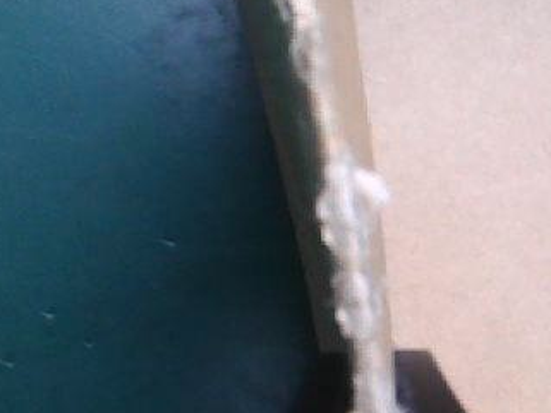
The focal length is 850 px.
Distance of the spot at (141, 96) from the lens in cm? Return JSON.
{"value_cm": 18.4}
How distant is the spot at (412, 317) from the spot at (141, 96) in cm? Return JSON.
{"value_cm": 7.8}
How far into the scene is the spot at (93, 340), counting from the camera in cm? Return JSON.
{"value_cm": 19.2}
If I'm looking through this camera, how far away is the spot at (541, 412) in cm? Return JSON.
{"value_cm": 19.8}
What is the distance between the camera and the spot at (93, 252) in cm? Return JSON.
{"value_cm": 18.9}
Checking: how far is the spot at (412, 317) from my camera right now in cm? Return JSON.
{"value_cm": 19.2}
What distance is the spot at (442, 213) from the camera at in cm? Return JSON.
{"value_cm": 18.9}
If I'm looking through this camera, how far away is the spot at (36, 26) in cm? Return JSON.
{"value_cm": 18.1}
